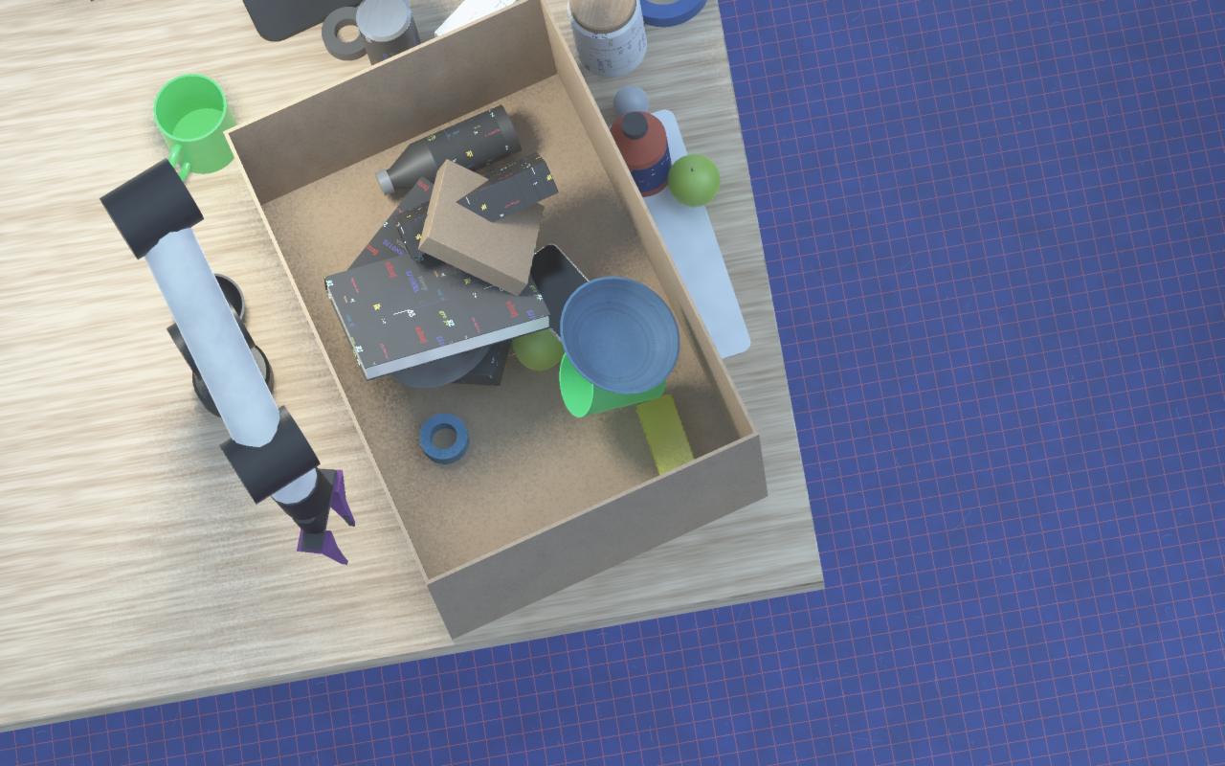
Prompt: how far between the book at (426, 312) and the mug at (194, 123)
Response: Somewhere around 0.46 m.

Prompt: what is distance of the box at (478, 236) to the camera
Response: Looks like 4.24 m.

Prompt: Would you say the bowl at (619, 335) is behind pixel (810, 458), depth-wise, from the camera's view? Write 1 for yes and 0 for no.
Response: 0

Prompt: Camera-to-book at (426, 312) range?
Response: It's roughly 4.24 m from the lens.

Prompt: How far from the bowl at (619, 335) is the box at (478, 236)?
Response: It comes to 0.20 m.

